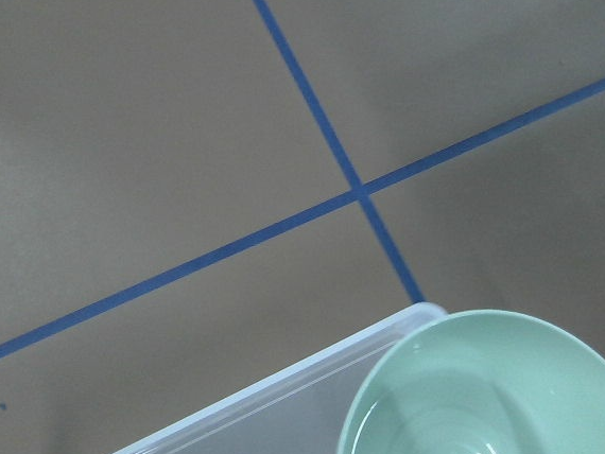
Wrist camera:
Find out if the spot at (299, 158) is farther than 60cm from the camera
No.
distance from camera to the box near (248, 414)?
Roughly 35.1cm.
How far is the bowl near (494, 403) from the box near (248, 414)?
Roughly 18.5cm.
quick q: the spot at (149, 57) under 90cm from the cam?
Yes.
which is nearer, the bowl near (494, 403) or the spot at (242, 289)
The bowl near (494, 403).
